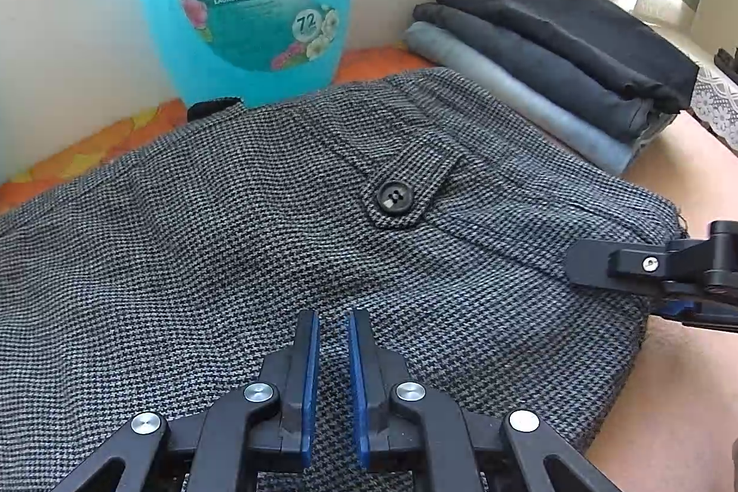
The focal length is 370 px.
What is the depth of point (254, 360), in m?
0.121
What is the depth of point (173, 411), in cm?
10.5
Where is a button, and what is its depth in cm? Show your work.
Pixel: (394, 199)
Opposite edges: (376, 198), (413, 198)
Apparent span = 413 − 376 = 37 px
True span ≈ 1.7 cm
Depth = focal length × true span ÷ apparent span = 370 × 1.7 ÷ 37 = 17.0 cm
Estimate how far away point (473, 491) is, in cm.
4.6
